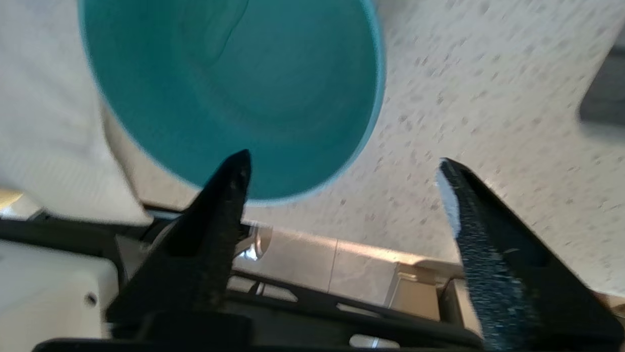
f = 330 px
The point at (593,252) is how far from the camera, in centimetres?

19.2 centimetres.

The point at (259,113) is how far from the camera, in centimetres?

18.2 centimetres.

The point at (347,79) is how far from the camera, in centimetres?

16.3 centimetres.

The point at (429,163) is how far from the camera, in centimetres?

18.5 centimetres.

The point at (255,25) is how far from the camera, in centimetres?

16.5 centimetres.

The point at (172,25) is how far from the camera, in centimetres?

16.4 centimetres.

